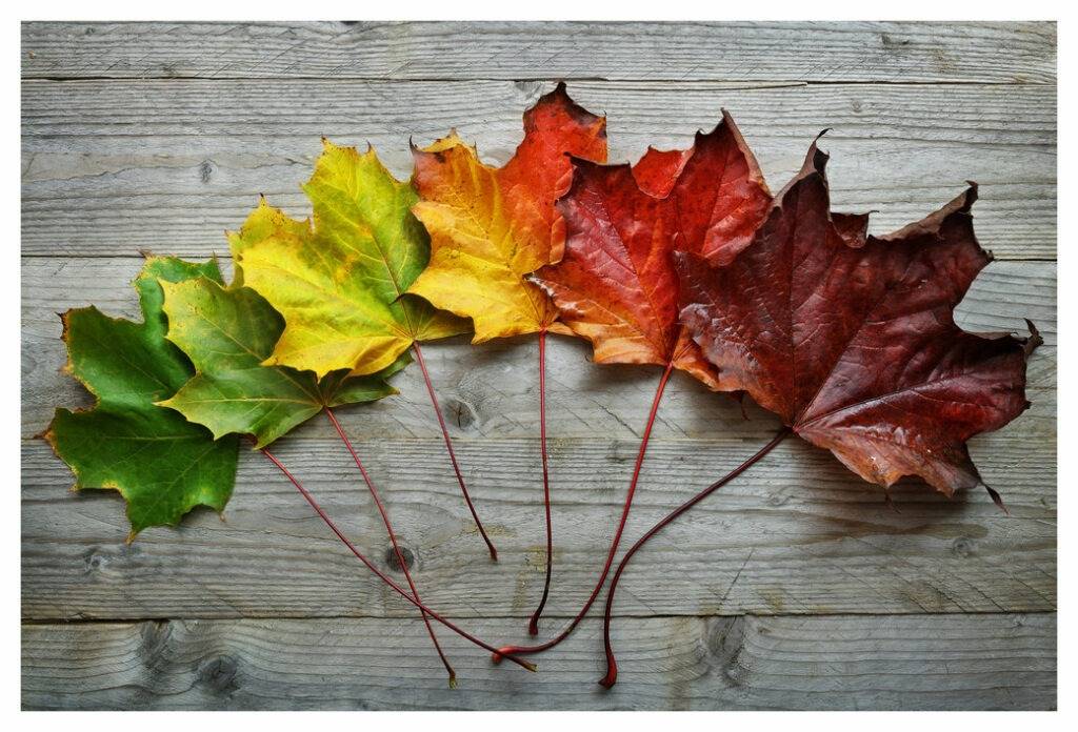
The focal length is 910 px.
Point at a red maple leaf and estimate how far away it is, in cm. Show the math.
Location: (639, 264)
Opposite edges: (532, 651), (725, 118)
Size in the image = sqrt((725 - 532)^2 + (651 - 118)^2) = 567 px
Real size ≈ 24.9 cm
Distance from the camera = focal length * real size / size in the image = 910 * 24.9 / 567 = 40.0 cm
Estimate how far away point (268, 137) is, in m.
0.43
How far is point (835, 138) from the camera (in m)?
0.42
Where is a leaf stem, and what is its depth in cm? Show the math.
Location: (545, 473)
Opposite edges: (537, 633), (543, 329)
Size in the image = sqrt((543 - 537)^2 + (633 - 329)^2) = 304 px
Real size ≈ 13.9 cm
Distance from the camera = focal length * real size / size in the image = 910 * 13.9 / 304 = 41.6 cm
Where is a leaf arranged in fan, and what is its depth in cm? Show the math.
Location: (861, 333)
Opposite edges: (686, 253), (1003, 424)
Size in the image = sqrt((1003 - 686)^2 + (424 - 253)^2) = 360 px
Real size ≈ 15.6 cm
Distance from the camera = focal length * real size / size in the image = 910 * 15.6 / 360 = 39.4 cm
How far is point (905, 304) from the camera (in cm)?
39.0
